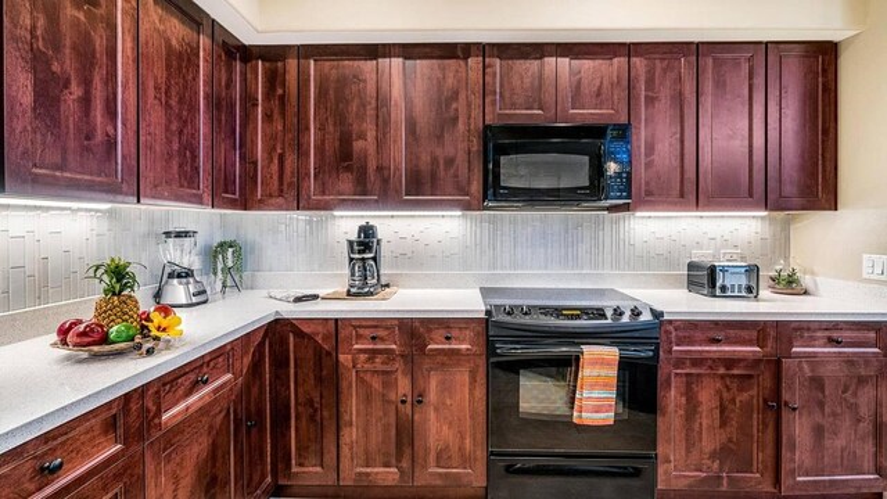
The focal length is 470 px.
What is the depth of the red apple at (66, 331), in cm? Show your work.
Opposite edges: (79, 318), (60, 344)
Physical size ≈ 9.6 cm
Size in pixels = √((79 - 60)² + (344 - 318)²) = 32 px
Depth = focal length · physical size / size in pixels = 470 · 9.6 / 32 = 141.0 cm
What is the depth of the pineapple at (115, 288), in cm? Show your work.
Opposite edges: (112, 257), (112, 327)
Physical size ≈ 22.4 cm
Size in pixels = 327 - 257 = 70 px
Depth = focal length · physical size / size in pixels = 470 · 22.4 / 70 = 150.4 cm
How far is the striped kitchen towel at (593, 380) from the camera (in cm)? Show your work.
Opposite edges: (598, 345), (593, 425)
Physical size ≈ 35.2 cm
Size in pixels = √((598 - 593)² + (425 - 345)²) = 80 px
Depth = focal length · physical size / size in pixels = 470 · 35.2 / 80 = 206.8 cm
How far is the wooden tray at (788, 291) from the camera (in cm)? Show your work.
Opposite edges: (769, 290), (807, 290)
Physical size ≈ 20.5 cm
Size in pixels = 807 - 769 = 38 px
Depth = focal length · physical size / size in pixels = 470 · 20.5 / 38 = 253.6 cm
